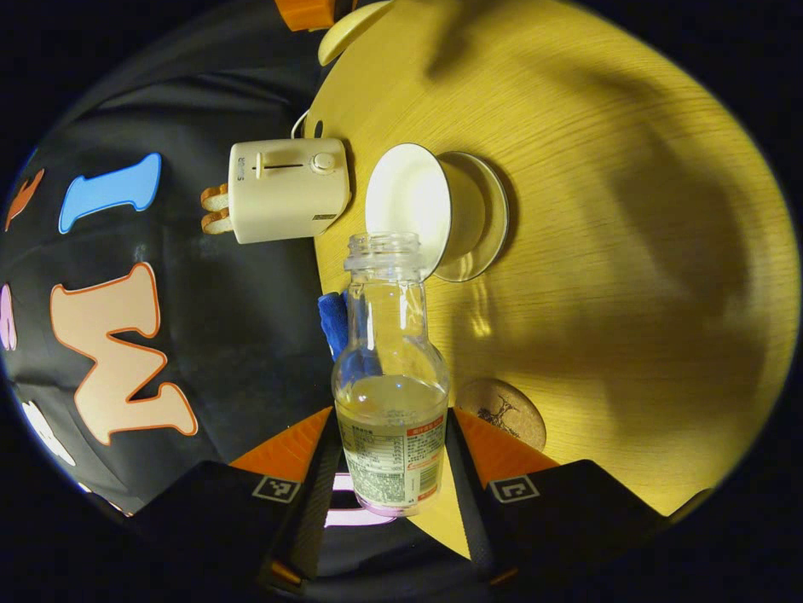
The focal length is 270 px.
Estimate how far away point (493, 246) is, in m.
0.142
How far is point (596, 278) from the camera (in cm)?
10.2
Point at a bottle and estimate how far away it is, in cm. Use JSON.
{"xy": [389, 378], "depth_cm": 10.8}
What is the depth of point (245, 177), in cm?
24.3
